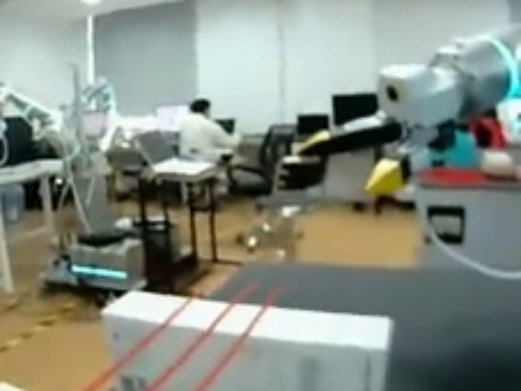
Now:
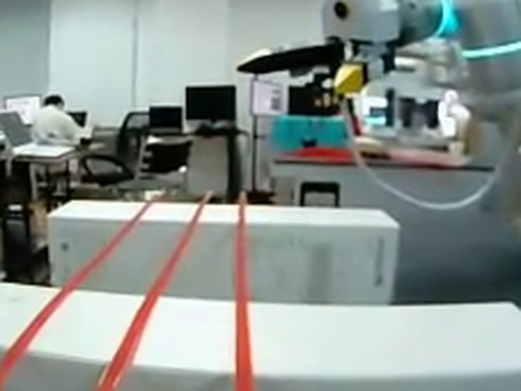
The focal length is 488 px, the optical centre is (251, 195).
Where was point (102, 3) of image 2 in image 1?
[245, 12]
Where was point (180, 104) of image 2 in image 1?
[327, 112]
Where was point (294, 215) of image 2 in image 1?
[300, 325]
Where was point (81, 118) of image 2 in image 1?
[229, 125]
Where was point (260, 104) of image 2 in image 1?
hidden
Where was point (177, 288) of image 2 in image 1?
[200, 379]
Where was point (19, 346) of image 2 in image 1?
out of view
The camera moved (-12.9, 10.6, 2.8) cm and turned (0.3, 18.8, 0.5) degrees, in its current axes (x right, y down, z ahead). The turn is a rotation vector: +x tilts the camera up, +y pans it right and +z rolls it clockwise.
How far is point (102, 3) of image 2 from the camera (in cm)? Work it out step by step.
Same point in image 1: (245, 12)
Lens distortion: too large to triangulate
Estimated depth ≈ 520.9 cm
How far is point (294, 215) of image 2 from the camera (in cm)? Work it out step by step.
Same point in image 1: (300, 325)
Lens distortion: small
Without the rotation = (300, 325) rotated by (-0.3, -18.8, -0.5) degrees = (139, 331)
Shift in x = 139 − 294 = -155 px
Pixels from centre = 139 − 251 = -112 px
Depth = (focal length × move right − pixels from centre × move ahead) / shift = (488 × (-12.9) − (-112) × 2.8) / (-155) = (-6295.2 − (-313.6)) / (-155) = -5981.6 / (-155) = 38.6 cm
